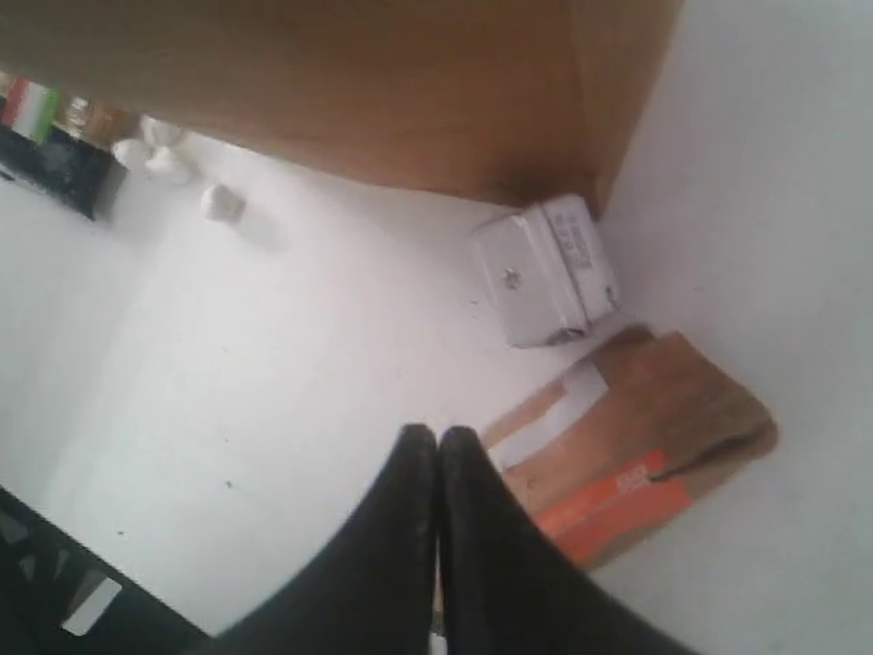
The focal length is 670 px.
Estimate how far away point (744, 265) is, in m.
0.320
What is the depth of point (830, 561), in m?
0.310
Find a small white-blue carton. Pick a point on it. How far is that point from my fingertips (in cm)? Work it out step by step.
Where the fingertips would meet: pixel (432, 476), depth: about 12.0 cm
Small white-blue carton: pixel (546, 273), depth: about 23.7 cm
Forward = object depth - fingertip depth = 23.7 - 12.0 = 11.7 cm
Right of the fingertips: about 4.0 cm
Down from the fingertips: about -4.1 cm
Distance = sqrt(forward^2 + right^2 + down^2) = sqrt(11.7^2 + 4.0^2 + (-4.1)^2) = 13.0 cm
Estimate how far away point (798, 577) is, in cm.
31.2
